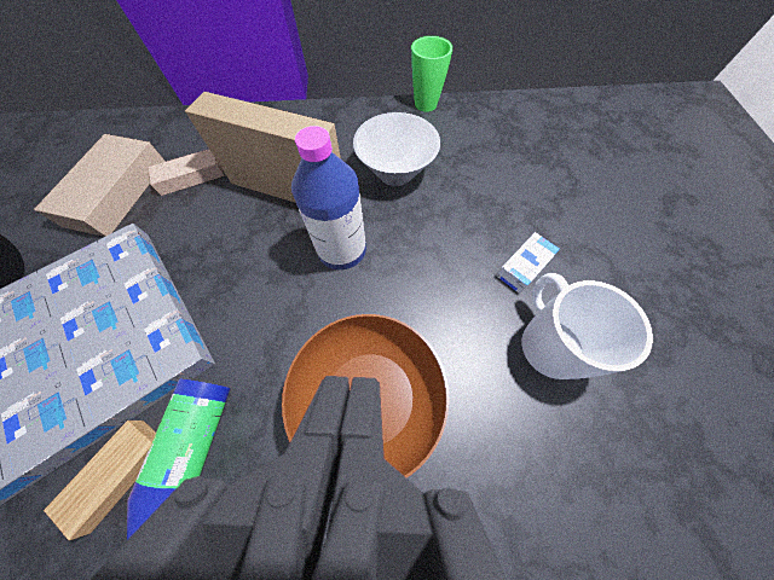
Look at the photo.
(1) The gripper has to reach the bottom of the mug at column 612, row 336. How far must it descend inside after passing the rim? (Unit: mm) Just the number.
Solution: 90
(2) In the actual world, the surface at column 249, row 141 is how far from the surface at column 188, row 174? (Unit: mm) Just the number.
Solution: 156
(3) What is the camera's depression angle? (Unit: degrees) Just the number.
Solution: 65
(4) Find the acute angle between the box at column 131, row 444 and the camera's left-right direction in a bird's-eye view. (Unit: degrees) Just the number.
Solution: 57
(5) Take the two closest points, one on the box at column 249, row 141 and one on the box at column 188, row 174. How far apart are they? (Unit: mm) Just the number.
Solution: 20
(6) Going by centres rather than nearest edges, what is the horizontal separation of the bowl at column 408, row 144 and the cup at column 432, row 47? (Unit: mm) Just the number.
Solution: 181
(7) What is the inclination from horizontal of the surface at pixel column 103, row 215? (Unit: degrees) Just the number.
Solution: 90
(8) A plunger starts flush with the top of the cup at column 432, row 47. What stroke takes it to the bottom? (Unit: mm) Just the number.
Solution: 90
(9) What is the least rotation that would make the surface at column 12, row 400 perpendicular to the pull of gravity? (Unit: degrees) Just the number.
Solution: 0
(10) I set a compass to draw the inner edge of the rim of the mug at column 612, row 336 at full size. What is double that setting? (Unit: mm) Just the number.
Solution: 79
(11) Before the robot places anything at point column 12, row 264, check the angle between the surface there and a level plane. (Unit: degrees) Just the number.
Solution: 90
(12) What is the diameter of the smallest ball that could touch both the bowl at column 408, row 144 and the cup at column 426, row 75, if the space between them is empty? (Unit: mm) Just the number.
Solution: 88
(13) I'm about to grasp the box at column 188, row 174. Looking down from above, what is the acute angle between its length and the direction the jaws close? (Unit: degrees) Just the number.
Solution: 27
